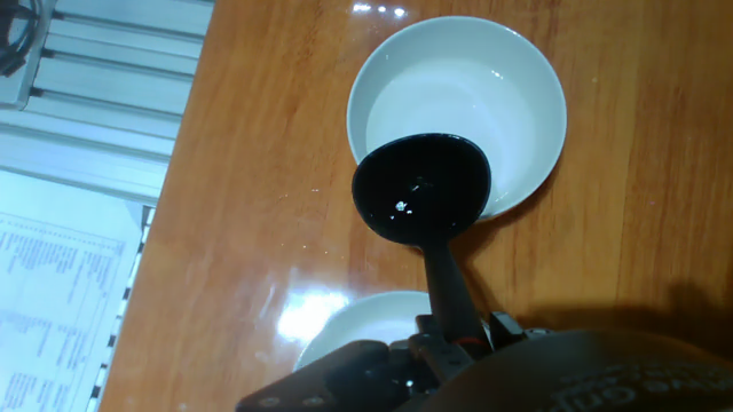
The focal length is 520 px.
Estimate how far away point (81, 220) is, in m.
0.510
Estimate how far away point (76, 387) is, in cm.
47.5
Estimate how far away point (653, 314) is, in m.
0.465
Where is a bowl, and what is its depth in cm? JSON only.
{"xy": [456, 79], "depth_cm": 49.7}
